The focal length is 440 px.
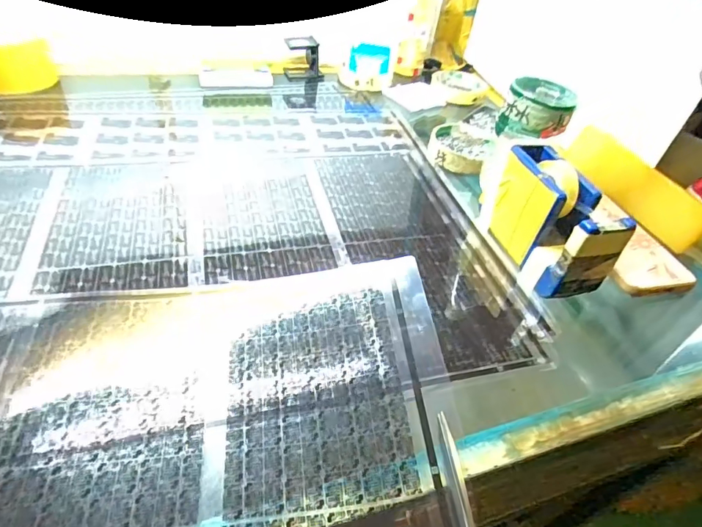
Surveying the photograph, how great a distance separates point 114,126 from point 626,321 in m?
0.73

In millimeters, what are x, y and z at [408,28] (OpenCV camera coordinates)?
(91, -369, 695)

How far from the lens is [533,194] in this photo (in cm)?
36.9

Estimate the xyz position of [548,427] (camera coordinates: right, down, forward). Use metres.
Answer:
(0.131, 0.108, 0.293)

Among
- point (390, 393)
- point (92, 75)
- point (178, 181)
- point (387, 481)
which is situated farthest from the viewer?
point (92, 75)

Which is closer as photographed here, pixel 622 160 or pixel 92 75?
pixel 622 160

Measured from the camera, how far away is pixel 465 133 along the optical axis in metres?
0.56

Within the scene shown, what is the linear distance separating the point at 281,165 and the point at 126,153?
15.8 centimetres

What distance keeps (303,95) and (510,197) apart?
357 mm

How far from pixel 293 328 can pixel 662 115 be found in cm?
45.6

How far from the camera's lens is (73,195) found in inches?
15.63

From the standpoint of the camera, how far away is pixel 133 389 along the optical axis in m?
0.26

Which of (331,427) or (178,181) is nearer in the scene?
(331,427)

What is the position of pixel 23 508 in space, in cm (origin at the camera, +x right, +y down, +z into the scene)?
(-16.0, 12.0, 21.7)

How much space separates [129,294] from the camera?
0.31m

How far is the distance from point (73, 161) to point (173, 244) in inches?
6.64

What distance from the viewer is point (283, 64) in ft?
2.28

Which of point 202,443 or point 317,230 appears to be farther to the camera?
point 317,230

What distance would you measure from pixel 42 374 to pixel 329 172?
31.2 centimetres

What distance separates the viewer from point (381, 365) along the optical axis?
0.28m

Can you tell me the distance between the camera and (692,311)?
0.60 meters

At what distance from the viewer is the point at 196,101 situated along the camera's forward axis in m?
0.58

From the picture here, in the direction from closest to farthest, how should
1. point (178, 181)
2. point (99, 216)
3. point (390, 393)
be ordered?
point (390, 393) < point (99, 216) < point (178, 181)
